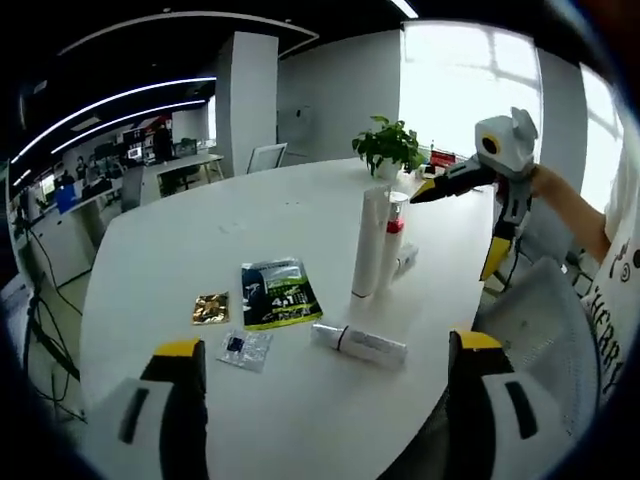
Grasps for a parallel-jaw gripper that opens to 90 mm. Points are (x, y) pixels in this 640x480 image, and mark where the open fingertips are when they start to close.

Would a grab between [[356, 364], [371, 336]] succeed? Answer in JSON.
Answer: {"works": true}

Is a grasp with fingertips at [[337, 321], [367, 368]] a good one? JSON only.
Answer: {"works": false, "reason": "blocked"}

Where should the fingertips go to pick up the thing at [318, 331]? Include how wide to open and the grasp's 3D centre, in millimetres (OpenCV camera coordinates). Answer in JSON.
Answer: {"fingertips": [[342, 364], [385, 337]], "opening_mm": 72, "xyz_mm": [53, 141, 238]}

